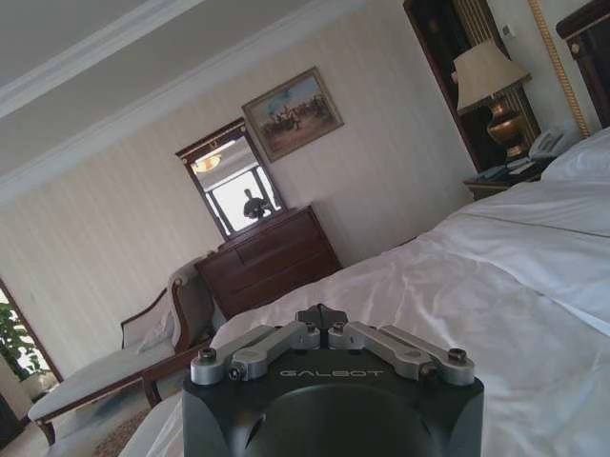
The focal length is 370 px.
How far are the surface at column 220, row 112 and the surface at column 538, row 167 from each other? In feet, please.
roughly 9.0 feet
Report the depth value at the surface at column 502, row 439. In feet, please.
roughly 1.8 feet
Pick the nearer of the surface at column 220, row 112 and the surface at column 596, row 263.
the surface at column 596, row 263
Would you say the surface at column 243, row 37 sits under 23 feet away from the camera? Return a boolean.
true
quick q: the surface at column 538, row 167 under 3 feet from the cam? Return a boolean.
false
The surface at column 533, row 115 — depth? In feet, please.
roughly 7.7 feet
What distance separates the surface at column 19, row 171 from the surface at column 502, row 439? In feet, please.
roughly 14.9 feet
